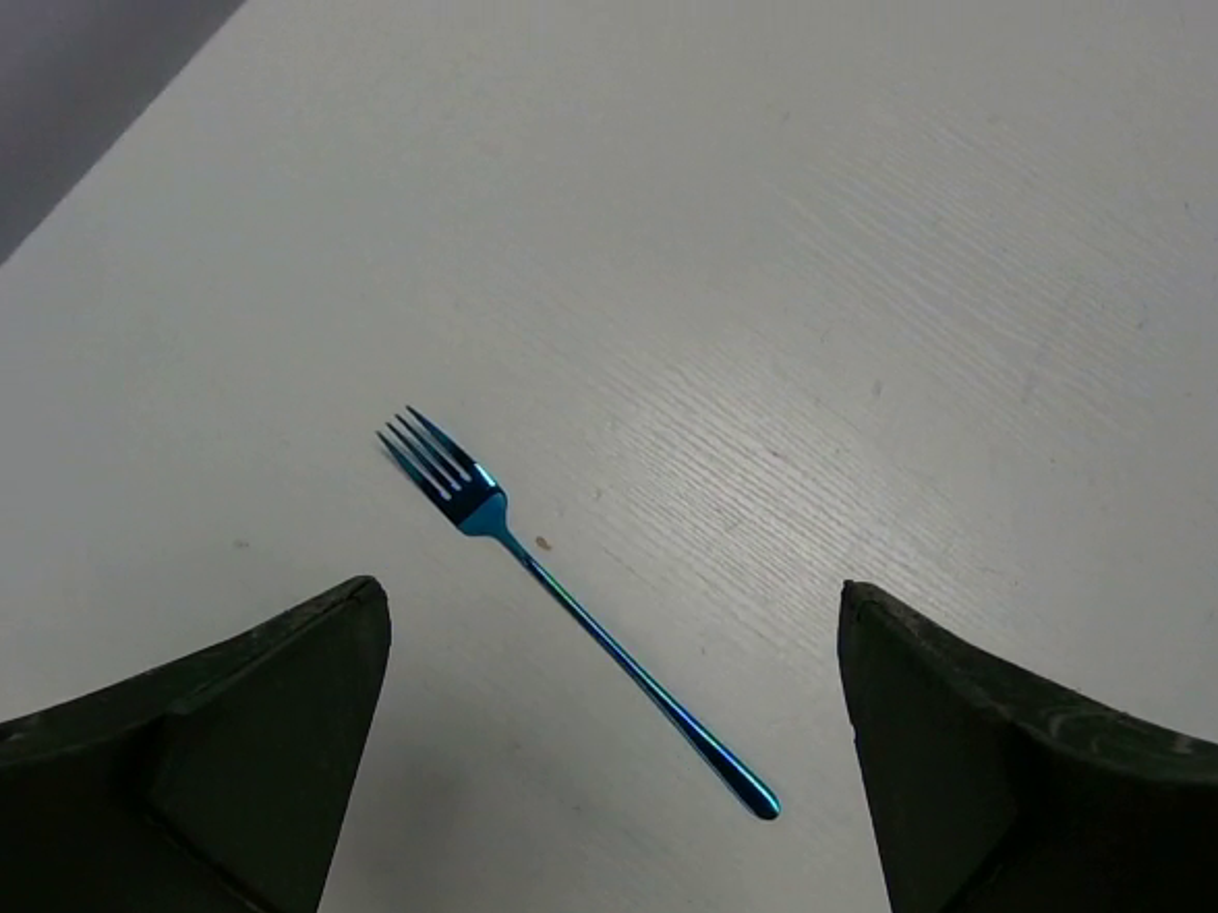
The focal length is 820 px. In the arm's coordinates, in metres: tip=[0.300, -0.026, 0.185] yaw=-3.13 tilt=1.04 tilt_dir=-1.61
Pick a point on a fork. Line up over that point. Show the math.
Fork: pixel (450, 477)
Spot straight below the gripper: (593, 614)
Gap right in the image: about -0.058 m
Gap up in the image: about 0.055 m
Image right, in the arm's axes = (cos(yaw), sin(yaw)) = (cos(-3.13), sin(-3.13)) = (-1.000, -0.012)
Image up, in the arm's axes = (-sin(yaw), cos(yaw)) = (0.012, -1.000)
Move = gap right * image right + gap up * image up = -0.058 * (-1.000, -0.012) + 0.055 * (0.012, -1.000) = (0.059, -0.054) m
Target = tip + move = (0.300, -0.026) + (0.059, -0.054) = (0.359, -0.080) m
Length of the move = sqrt(0.059^2 + (-0.054)^2) = 0.080 m
Lined up before the move (within 0.02 m)? 0.080 >= 0.02, so no
